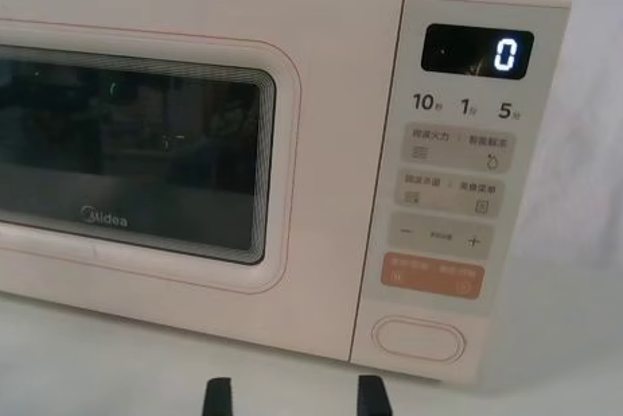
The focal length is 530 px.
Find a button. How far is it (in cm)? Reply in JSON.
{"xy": [417, 339], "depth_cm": 33.7}
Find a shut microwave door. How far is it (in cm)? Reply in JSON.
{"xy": [111, 151], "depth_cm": 35.1}
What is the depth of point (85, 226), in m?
0.380
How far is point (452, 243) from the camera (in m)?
0.309
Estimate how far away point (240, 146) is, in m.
0.326
